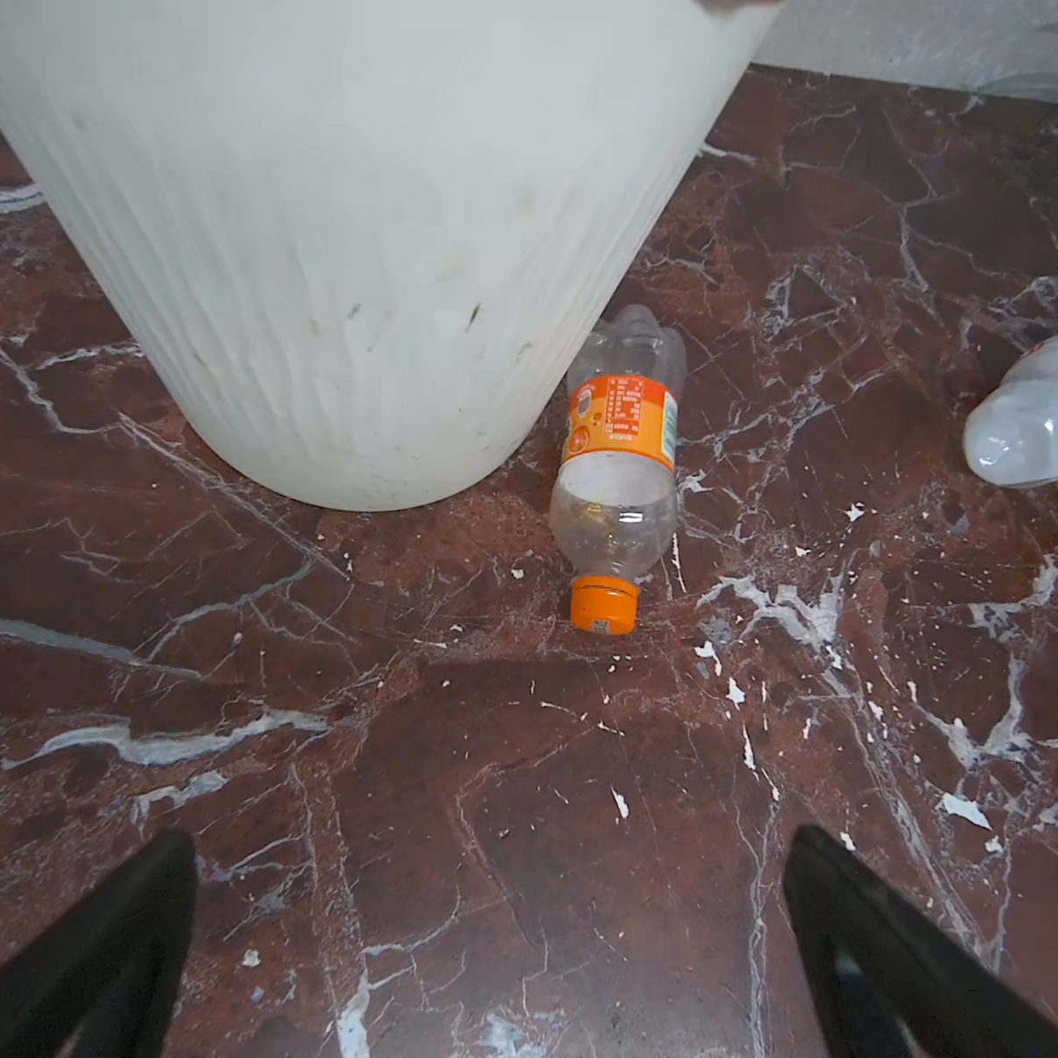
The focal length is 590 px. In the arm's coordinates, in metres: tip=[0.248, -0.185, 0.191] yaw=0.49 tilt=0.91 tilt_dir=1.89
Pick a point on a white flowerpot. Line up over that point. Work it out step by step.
White flowerpot: pixel (360, 192)
Spot straight below the gripper: (399, 827)
Offset right in the image ≈ -0.031 m
Offset up in the image ≈ 0.118 m
Image right, in the arm's axes = (cos(yaw), sin(yaw)) = (cos(0.49), sin(0.49)) = (0.882, 0.471)
Image up, in the arm's axes = (-sin(yaw), cos(yaw)) = (-0.471, 0.882)
Move = offset right × image right + offset up × image up = -0.031 × (0.882, 0.471) + 0.118 × (-0.471, 0.882) = (-0.083, 0.089) m
New position = tip + move = (0.248, -0.185) + (-0.083, 0.089) = (0.165, -0.096) m
Length of the move = √((-0.083)² + 0.089²) = 0.122 m
Lined up before the move (within 0.02 m)? 0.122 ≥ 0.02, so no
